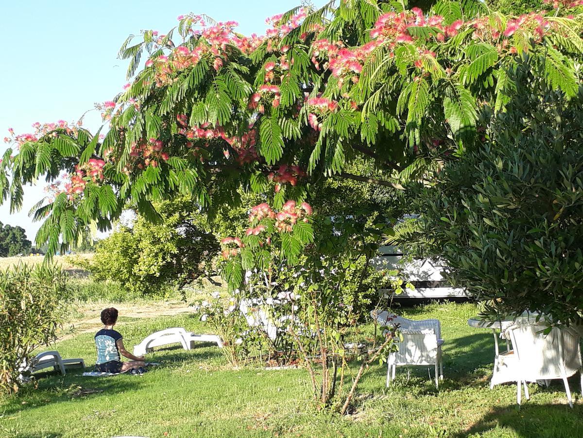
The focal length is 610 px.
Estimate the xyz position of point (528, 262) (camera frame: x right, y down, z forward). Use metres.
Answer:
(1.17, 0.21, 3.02)

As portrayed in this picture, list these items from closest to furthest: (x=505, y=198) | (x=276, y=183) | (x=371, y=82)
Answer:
(x=505, y=198) < (x=371, y=82) < (x=276, y=183)

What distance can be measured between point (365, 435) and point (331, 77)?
336cm

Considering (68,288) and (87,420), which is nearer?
(87,420)

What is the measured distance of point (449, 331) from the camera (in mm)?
12797

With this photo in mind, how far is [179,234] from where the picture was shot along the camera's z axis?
14461 mm

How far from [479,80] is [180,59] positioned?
88.6 inches

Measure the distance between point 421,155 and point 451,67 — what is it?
2.73 feet

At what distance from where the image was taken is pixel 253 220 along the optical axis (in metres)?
5.03

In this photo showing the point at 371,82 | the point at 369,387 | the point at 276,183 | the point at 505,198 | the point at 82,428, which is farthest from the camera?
the point at 369,387

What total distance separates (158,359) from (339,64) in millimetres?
8182

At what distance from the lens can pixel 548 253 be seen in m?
2.93

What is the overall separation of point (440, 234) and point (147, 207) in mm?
2389

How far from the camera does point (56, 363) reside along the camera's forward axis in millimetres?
10070

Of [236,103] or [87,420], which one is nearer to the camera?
[236,103]

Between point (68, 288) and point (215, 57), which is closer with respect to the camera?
point (215, 57)

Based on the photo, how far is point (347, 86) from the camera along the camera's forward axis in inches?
172

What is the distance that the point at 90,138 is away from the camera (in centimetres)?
512

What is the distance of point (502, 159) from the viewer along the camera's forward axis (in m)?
3.37

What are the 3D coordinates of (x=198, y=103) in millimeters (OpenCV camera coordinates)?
(-681, -841, 4457)

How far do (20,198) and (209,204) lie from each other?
1.51 meters

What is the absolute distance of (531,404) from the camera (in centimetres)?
658

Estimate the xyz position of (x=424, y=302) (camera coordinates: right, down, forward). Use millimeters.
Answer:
(3780, 2370, 17328)
